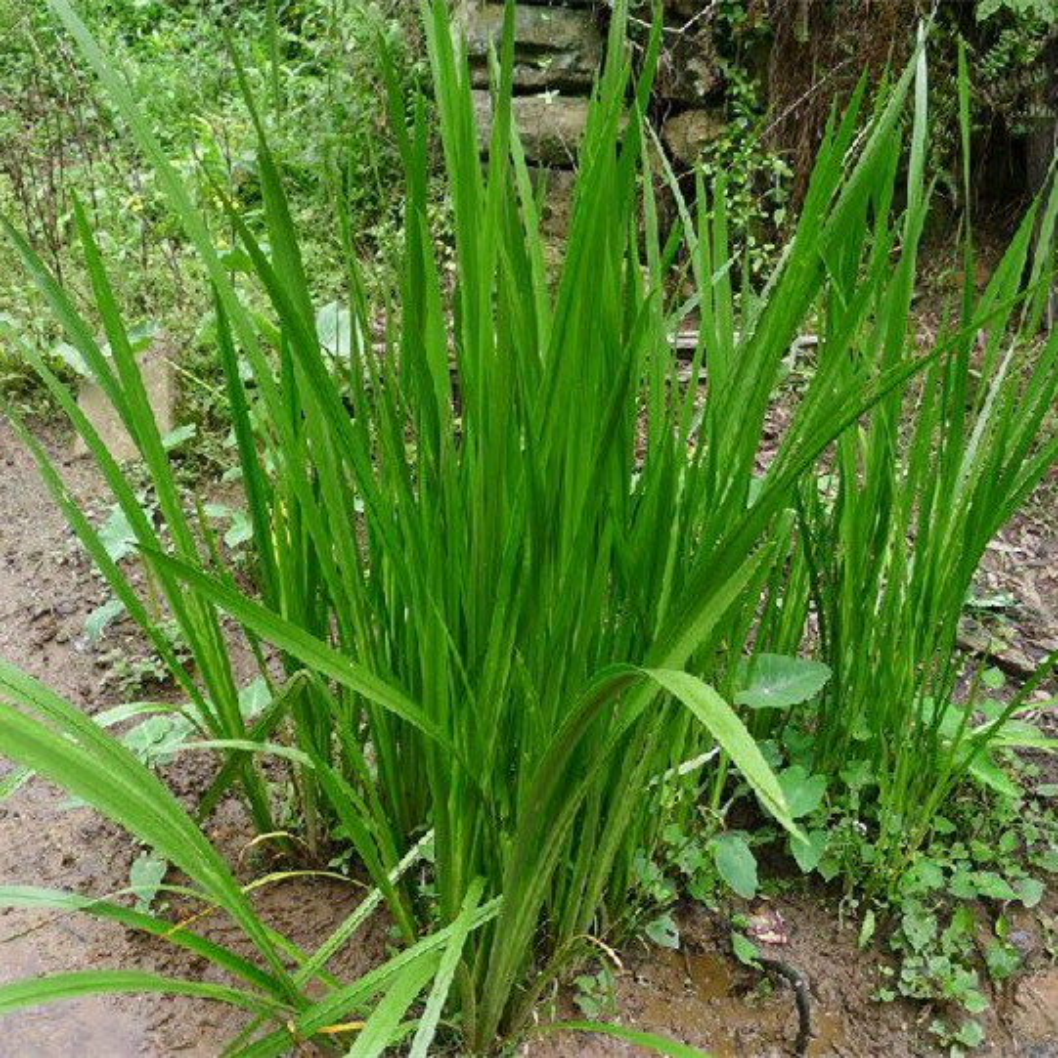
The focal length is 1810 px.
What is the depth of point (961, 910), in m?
1.700
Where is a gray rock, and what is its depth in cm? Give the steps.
Location: (112, 421)
Opposite edges: (75, 454), (171, 366)
Apparent span = √((171 − 75)² + (454 − 366)²) = 130 px
Physical span ≈ 19.0 cm
Distance = focal length × physical span / apparent span = 1810 × 19.0 / 130 = 264.5 cm
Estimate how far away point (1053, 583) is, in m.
2.312
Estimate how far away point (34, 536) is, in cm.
234.5
